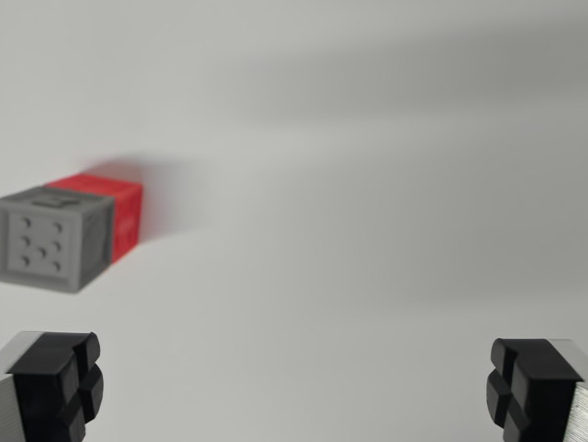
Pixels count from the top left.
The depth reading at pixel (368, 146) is 394 mm.
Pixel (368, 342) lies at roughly 431 mm from the camera.
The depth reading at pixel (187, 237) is 417 mm.
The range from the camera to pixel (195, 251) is 419 mm.
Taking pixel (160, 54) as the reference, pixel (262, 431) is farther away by 70 mm.
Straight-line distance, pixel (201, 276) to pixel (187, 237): 36 mm.
